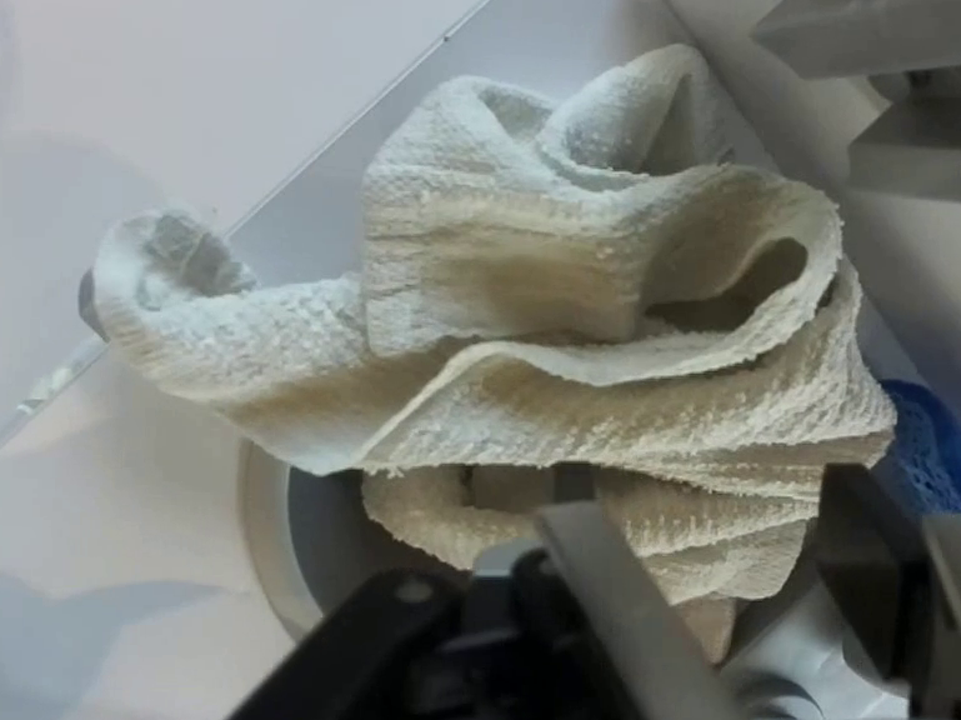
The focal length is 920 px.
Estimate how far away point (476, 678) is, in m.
0.114
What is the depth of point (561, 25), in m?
0.251
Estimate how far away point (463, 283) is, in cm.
22.5
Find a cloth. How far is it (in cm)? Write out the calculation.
Position in the image: (595, 310)
Endpoints: (305, 469), (839, 239)
Span in pixels = √((839 - 305)² + (469 - 239)²) = 581 px
Physical span ≈ 14.1 cm
Depth = focal length × physical span / span in pixels = 920 × 14.1 / 581 = 22.3 cm
